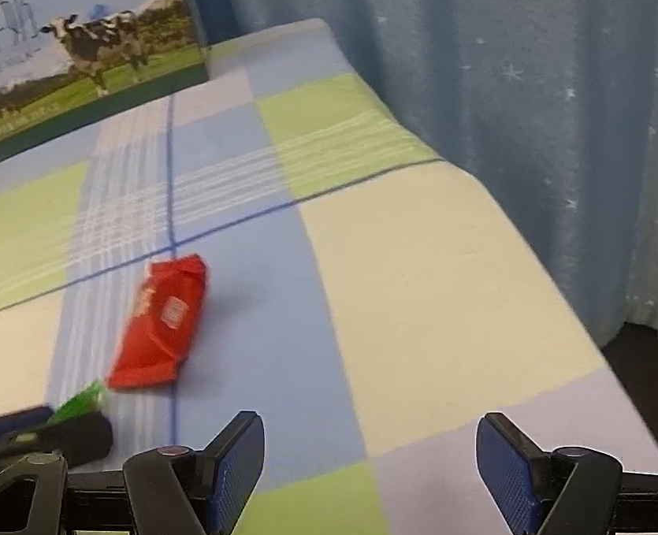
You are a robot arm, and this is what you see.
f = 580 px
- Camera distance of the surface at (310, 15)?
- 27 inches.
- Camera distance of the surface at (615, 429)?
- 7 inches.
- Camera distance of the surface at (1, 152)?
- 21 inches.
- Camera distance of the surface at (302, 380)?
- 10 inches.
